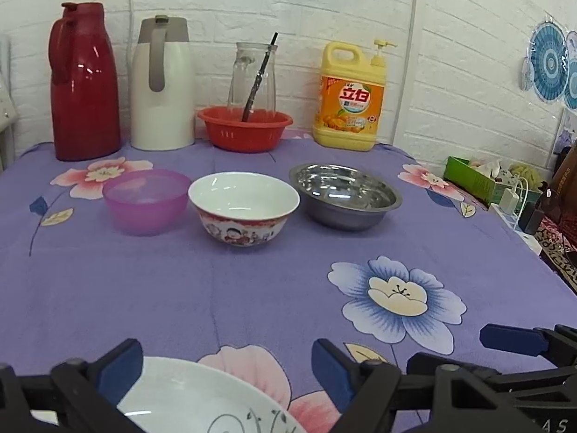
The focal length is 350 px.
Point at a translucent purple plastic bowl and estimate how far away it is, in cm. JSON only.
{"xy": [156, 188], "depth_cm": 41.4}
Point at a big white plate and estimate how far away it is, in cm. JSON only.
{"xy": [177, 399], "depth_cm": 17.4}
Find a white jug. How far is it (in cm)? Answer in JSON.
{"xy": [161, 87], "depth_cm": 52.4}
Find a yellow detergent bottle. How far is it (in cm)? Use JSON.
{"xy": [351, 89], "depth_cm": 63.8}
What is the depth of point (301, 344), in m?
0.258
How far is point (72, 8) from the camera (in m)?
0.430
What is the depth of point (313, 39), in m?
0.664
